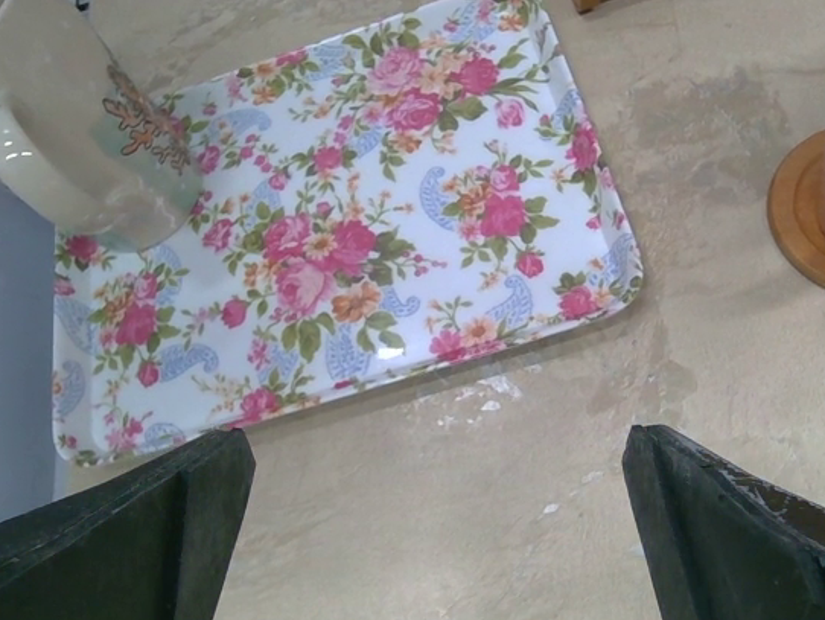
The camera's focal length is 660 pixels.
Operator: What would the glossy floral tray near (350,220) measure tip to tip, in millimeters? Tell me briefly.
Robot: The actual length of the glossy floral tray near (350,220) is close to 297 millimeters.
